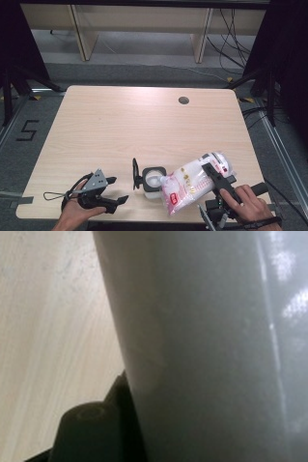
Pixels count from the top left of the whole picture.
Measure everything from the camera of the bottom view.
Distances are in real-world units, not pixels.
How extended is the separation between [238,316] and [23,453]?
10.13 inches

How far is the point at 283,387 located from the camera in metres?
0.064

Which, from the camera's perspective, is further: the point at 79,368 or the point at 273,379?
the point at 79,368

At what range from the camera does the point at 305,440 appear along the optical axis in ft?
0.216

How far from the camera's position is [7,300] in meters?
0.223

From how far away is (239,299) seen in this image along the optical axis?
61 mm

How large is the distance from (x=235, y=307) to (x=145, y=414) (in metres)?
0.030

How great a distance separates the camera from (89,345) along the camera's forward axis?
12.41 inches

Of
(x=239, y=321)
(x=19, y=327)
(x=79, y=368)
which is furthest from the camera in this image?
(x=79, y=368)

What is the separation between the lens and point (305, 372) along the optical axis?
65 millimetres

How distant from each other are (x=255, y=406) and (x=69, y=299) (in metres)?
0.229

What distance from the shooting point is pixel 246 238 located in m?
0.059

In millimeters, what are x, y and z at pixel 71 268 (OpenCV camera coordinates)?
(-59, -57, 264)

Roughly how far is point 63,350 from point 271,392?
0.239 m

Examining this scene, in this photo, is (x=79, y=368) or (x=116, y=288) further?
(x=79, y=368)

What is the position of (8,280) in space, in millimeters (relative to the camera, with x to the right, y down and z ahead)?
(-84, -39, 219)

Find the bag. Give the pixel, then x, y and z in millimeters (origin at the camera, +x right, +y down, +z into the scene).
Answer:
[250, 316], at (18, -5, 62)

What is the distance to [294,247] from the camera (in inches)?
2.38
